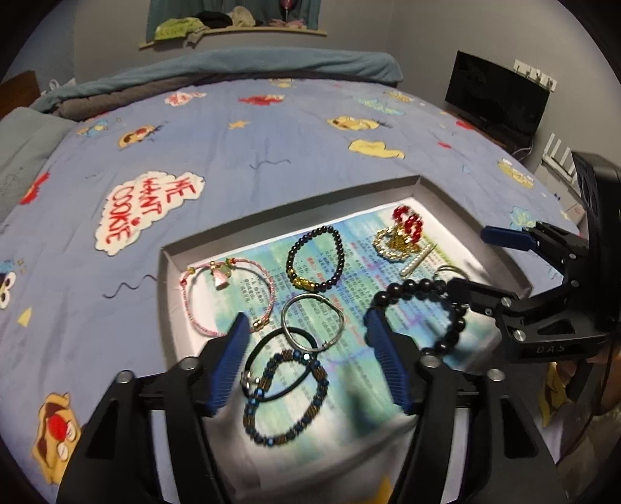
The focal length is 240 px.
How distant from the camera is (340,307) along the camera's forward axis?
0.182m

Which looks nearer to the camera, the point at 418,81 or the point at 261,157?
the point at 261,157

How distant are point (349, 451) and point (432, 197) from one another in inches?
10.68

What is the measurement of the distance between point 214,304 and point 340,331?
0.099 m

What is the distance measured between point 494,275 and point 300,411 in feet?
0.761

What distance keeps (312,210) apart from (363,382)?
0.509 ft

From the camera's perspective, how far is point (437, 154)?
0.405m

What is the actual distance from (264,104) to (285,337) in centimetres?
57.4

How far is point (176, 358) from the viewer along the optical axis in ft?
0.408

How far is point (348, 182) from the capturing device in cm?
29.4

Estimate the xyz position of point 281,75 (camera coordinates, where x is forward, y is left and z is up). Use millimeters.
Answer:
(798, 125, 772)

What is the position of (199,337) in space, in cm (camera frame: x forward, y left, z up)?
(15.6, 8.2, -6.0)

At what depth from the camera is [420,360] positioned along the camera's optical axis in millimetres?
73

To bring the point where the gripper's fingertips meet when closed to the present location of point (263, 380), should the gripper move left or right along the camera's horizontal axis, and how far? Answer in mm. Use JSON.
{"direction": "left", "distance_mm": 30}

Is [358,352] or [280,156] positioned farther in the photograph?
[280,156]

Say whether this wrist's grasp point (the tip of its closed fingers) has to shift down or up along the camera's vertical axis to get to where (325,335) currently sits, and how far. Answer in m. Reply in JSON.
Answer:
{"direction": "down", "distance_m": 0.022}

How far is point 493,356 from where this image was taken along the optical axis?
14.9 cm

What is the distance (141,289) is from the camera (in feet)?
0.563

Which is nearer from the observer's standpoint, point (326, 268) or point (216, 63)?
point (326, 268)

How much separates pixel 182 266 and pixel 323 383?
149 mm

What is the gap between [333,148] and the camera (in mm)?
358

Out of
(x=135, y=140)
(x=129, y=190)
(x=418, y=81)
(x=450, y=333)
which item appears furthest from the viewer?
(x=418, y=81)

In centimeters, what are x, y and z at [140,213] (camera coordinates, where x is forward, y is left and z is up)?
(22.8, 20.2, 5.0)

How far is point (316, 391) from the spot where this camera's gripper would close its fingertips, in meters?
0.054

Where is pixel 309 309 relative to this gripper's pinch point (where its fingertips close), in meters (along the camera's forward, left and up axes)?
(0.048, 0.000, -0.006)

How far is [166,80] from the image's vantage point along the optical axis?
2.021 ft

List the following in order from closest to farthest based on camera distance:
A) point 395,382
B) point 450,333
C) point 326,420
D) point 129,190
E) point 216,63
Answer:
point 395,382 < point 326,420 < point 450,333 < point 129,190 < point 216,63
